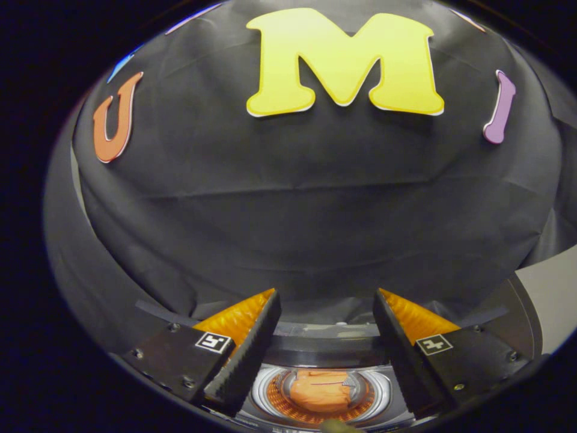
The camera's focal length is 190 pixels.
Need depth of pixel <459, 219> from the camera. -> 41.4cm
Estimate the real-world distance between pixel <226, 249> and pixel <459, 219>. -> 71.1cm
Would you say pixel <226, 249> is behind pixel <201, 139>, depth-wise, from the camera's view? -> yes
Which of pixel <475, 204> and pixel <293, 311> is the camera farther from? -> pixel <293, 311>
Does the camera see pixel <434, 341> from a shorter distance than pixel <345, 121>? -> yes
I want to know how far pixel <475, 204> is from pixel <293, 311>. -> 89.3cm
